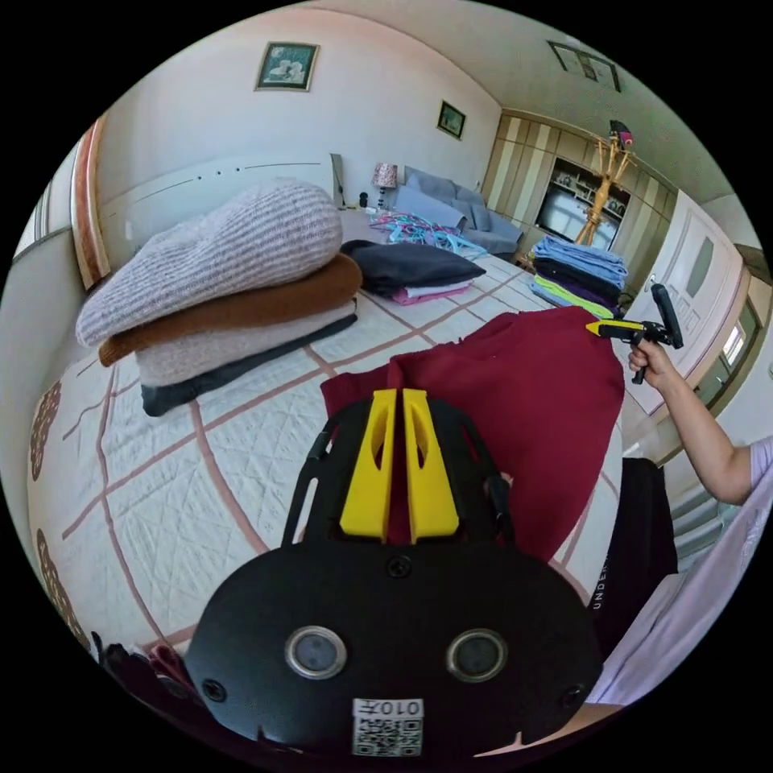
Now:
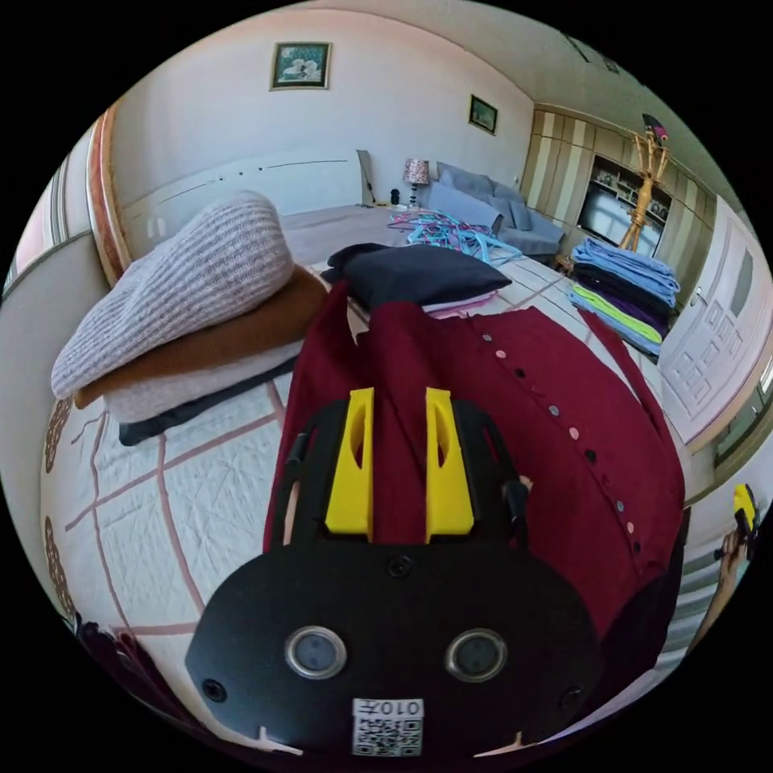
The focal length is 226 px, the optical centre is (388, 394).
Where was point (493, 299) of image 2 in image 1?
[469, 288]
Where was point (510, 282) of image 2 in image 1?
[484, 272]
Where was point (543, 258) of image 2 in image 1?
[504, 256]
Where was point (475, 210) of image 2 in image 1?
[439, 213]
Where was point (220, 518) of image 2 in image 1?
[284, 461]
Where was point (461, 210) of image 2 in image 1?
[427, 213]
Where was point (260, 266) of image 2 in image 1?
[327, 239]
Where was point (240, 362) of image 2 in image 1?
[288, 323]
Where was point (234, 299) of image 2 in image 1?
[300, 264]
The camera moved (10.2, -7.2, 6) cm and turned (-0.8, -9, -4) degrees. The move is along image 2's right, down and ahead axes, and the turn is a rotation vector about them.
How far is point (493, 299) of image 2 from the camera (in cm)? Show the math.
Match in image 1: (469, 288)
Lens distortion: too large to triangulate
Depth by eye ≈ 51.7 cm
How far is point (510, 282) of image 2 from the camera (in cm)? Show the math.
Match in image 1: (484, 272)
Lens distortion: too large to triangulate
Depth by eye ≈ 43.0 cm
